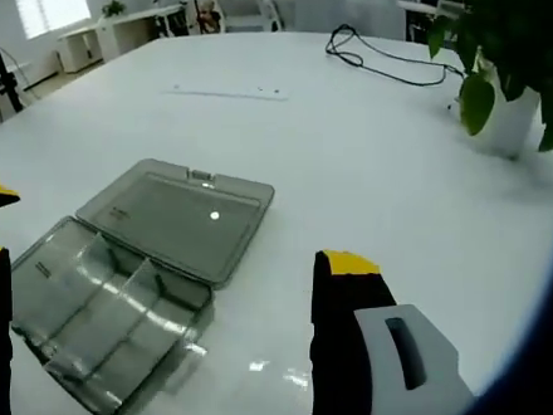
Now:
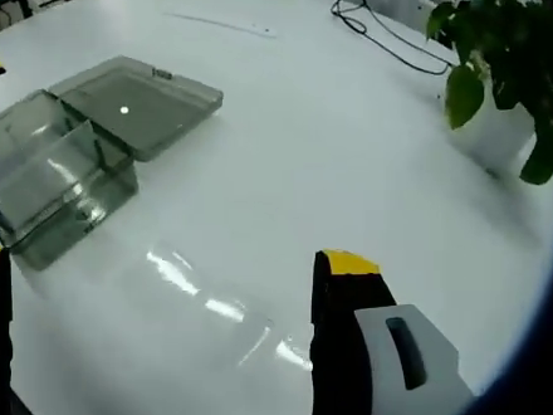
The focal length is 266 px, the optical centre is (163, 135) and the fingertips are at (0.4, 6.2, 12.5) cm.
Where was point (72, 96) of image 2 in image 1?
[104, 218]
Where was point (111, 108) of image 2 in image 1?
[157, 228]
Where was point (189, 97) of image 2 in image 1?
[237, 197]
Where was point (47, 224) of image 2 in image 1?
[143, 388]
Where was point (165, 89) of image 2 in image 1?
[206, 191]
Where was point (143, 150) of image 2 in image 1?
[221, 281]
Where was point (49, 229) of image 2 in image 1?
[145, 389]
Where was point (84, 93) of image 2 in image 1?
[117, 211]
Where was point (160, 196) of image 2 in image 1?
[240, 316]
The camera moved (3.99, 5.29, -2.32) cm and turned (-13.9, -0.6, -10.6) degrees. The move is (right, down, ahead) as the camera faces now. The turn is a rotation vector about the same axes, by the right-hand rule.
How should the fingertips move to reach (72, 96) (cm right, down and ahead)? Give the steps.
Same point in image 1: (104, 218)
Lens distortion: too large to triangulate
Depth ≈ 29.1 cm
Right of the camera ≈ -10.4 cm
Down from the camera ≈ -4.5 cm
Offset = (right, down, depth) - fingertips = (-10.4, -4.5, 29.1) - (0.4, 6.2, 12.5) = (-10.8, -10.7, 16.6) cm
Would the fingertips close on that exact spot? no
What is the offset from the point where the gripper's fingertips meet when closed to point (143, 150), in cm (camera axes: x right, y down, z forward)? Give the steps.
Same point in image 1: (221, 281)
Lens distortion: too large to triangulate
Depth ≈ 20.0 cm
Right of the camera = (x - centre x) · depth / focal length = (143 - 163) · 20.0 / 266 = -1.5 cm
Down from the camera = (y - centre y) · depth / focal length = (150 - 135) · 20.0 / 266 = 1.1 cm
Offset = (right, down, depth) - fingertips = (-1.5, 1.1, 20.0) - (0.4, 6.2, 12.5) = (-1.9, -5.1, 7.5) cm
Would the fingertips close on that exact spot? no
